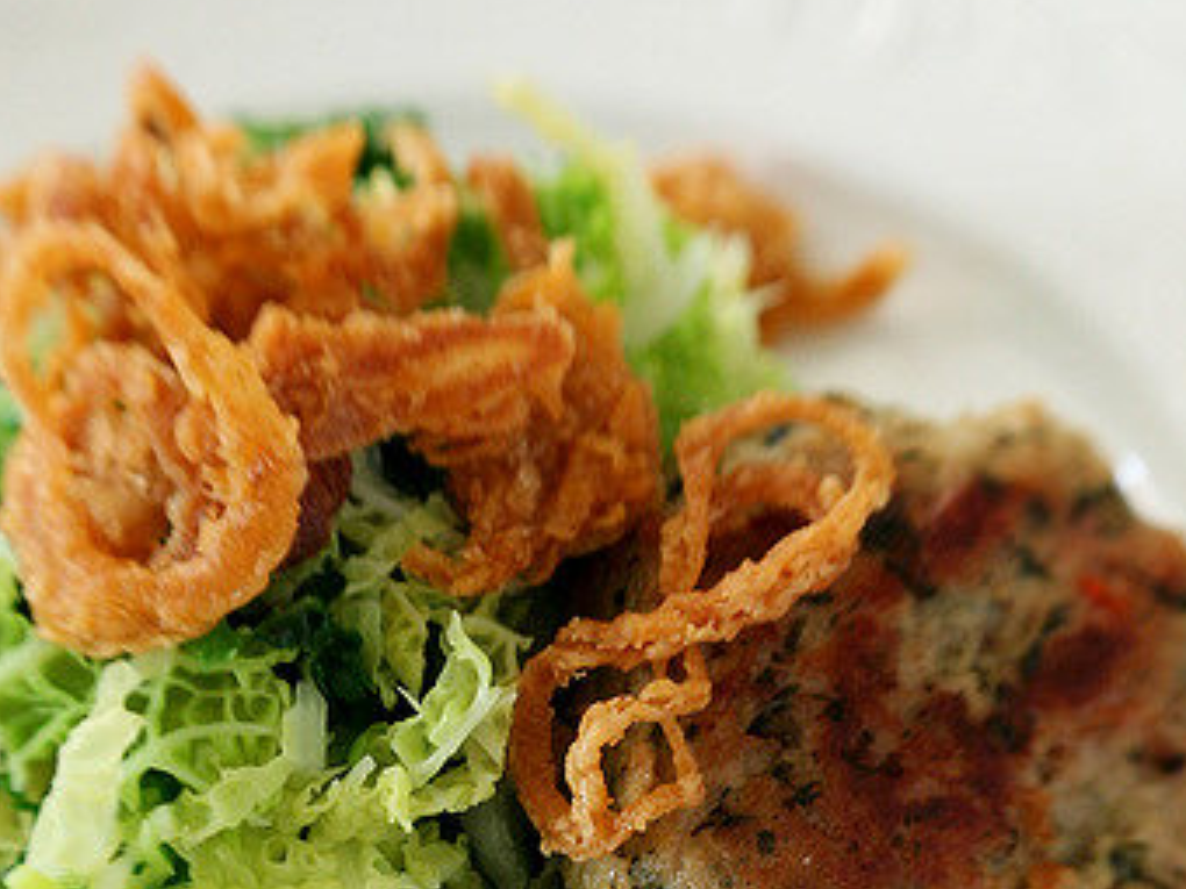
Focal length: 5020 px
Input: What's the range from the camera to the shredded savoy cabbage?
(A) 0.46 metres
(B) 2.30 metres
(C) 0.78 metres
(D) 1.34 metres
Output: A
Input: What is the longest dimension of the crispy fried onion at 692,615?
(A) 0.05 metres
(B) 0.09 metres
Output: A
